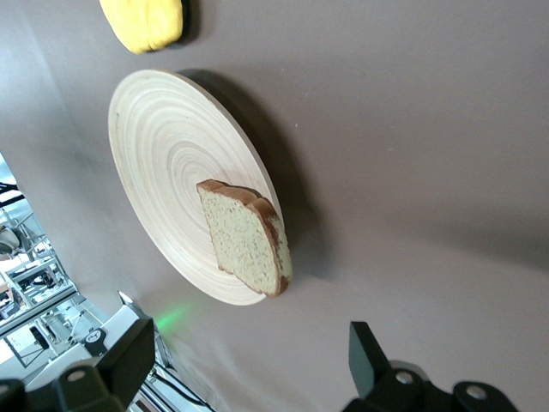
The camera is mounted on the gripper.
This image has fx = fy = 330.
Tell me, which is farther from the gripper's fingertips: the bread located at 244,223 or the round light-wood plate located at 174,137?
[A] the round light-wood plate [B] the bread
[A]

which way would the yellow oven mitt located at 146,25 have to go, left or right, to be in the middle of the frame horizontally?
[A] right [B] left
[A]

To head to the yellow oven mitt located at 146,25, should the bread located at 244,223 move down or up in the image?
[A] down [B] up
[B]

